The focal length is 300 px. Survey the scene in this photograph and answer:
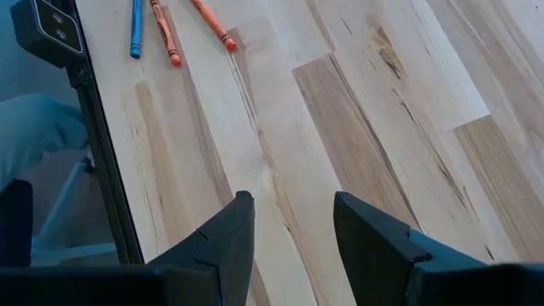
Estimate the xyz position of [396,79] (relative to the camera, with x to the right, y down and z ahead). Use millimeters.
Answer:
(105, -63, 252)

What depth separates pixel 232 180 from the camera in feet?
0.851

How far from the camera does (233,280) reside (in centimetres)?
7.0

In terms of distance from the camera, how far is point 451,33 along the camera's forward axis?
0.252 metres

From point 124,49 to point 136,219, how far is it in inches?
6.68

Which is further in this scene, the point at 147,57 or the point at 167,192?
the point at 147,57

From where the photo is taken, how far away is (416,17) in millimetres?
258

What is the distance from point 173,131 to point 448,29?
258 mm

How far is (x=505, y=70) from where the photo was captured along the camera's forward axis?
0.789 feet

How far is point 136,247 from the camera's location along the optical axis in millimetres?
262

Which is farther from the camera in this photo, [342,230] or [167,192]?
[167,192]

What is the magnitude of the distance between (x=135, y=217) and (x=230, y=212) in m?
0.217

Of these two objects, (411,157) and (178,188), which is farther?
(178,188)

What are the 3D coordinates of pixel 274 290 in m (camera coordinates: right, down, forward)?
(0.002, 0.112, 0.240)

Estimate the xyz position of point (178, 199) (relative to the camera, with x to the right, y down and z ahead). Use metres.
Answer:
(-0.084, 0.041, 0.264)

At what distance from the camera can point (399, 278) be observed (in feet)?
0.207

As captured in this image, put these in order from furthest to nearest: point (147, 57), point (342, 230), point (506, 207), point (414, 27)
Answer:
point (147, 57)
point (414, 27)
point (506, 207)
point (342, 230)

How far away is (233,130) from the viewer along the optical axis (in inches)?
10.50

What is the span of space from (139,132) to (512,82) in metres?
0.324

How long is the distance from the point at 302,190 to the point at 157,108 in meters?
0.157

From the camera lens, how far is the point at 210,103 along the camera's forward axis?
274 millimetres

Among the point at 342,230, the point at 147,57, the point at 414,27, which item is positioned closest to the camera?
the point at 342,230

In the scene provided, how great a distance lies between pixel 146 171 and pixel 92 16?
0.600ft
